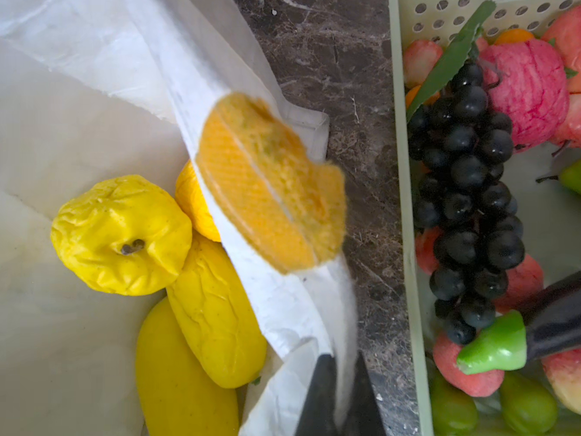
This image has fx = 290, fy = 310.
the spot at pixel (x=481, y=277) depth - 141 millimeters.
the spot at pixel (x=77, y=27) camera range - 120 millimeters.
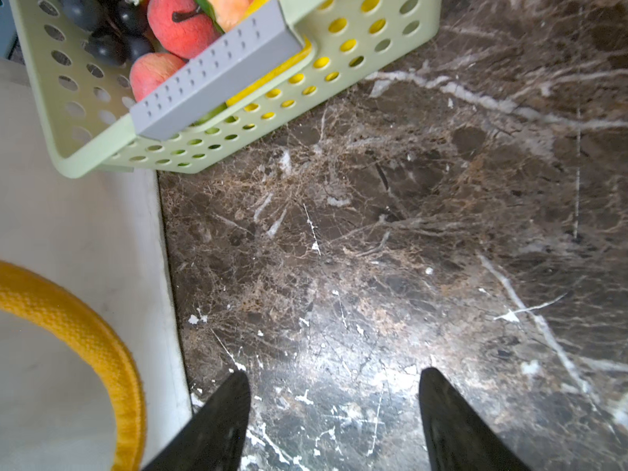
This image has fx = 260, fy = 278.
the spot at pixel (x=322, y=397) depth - 186 millimeters.
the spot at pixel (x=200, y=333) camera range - 231 millimeters.
